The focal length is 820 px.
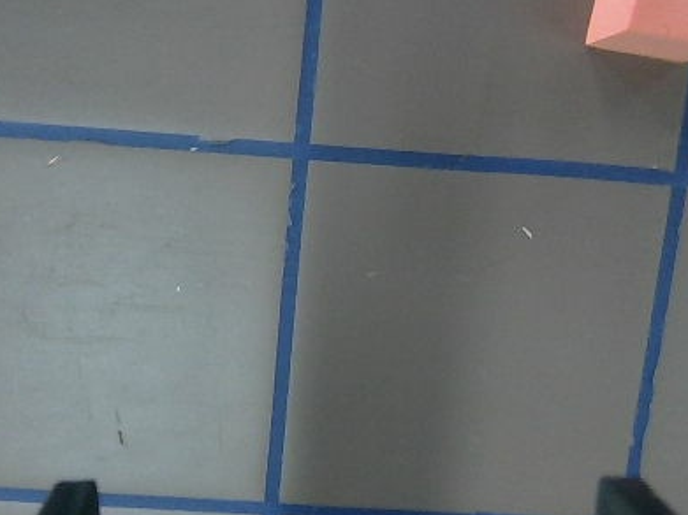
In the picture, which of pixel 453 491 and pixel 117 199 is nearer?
pixel 117 199

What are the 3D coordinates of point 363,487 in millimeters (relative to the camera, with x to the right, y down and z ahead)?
(13, 154, 545)

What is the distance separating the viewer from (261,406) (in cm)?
53.3

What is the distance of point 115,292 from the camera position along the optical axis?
1.692ft

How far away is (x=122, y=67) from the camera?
49.9 centimetres

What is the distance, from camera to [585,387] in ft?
1.800

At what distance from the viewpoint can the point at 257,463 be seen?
21.15 inches

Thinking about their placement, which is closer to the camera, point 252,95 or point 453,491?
point 252,95

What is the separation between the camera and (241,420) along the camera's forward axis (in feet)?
1.748

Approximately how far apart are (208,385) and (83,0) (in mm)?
250

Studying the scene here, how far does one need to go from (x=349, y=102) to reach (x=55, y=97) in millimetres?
180

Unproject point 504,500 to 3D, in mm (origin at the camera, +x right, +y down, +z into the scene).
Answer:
(107, 163, 554)

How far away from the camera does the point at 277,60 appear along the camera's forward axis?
1.660 ft

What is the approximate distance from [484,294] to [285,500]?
0.189 m

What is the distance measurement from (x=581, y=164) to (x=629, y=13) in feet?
0.324

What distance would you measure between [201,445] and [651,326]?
30.4cm

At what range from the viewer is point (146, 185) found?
0.509 m

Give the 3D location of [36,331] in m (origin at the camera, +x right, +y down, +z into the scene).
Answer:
(-0.197, 0.047, 0.514)

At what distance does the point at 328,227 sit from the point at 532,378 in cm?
16.7

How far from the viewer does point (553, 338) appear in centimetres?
54.3
